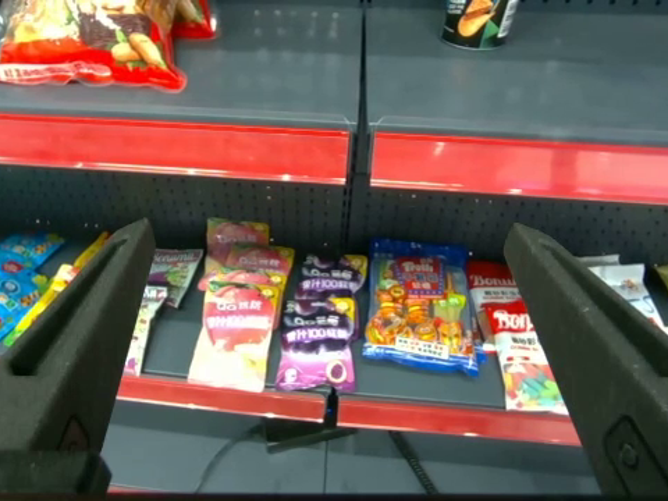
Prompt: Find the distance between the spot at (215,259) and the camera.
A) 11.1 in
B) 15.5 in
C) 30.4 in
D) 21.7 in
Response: C

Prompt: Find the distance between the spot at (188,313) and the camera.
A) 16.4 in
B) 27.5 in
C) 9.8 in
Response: B

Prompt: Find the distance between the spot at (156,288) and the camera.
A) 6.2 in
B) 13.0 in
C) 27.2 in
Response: C

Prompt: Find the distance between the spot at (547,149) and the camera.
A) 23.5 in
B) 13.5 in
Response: B

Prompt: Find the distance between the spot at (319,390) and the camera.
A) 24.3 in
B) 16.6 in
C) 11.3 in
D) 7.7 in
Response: A

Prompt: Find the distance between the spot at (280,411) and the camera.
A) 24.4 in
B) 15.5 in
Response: A

